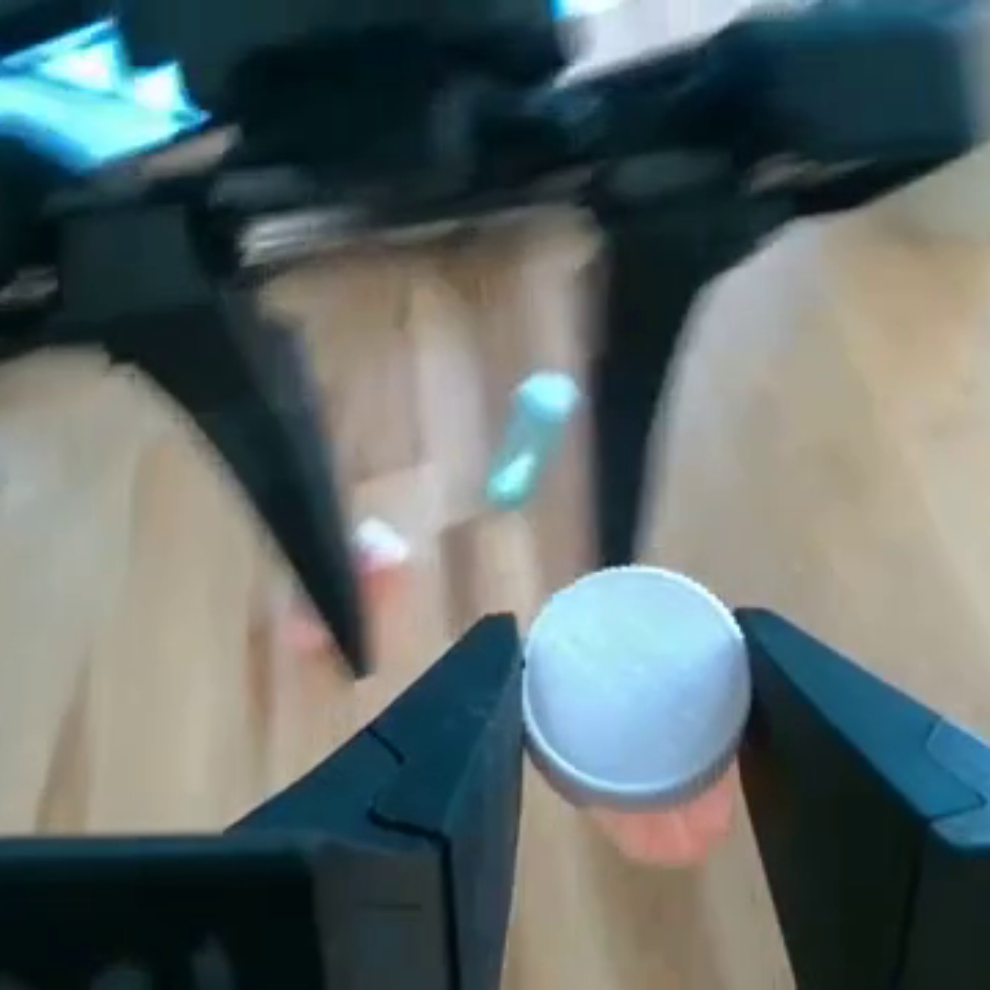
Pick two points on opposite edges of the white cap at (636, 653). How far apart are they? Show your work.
Actual size ≈ 2.5 cm
Opposite edges: (636, 567), (636, 807)
Apparent size = 807 - 567 = 240 px
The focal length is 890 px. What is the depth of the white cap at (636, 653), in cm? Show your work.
Depth = focal length · actual size / apparent size = 890 · 2.5 / 240 = 9.3 cm
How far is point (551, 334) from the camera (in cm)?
50.3
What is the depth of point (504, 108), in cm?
16.2
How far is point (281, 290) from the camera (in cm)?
57.7
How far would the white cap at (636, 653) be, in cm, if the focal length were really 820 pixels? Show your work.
Depth = focal length · actual size / apparent size = 820 · 2.5 / 240 = 8.5 cm
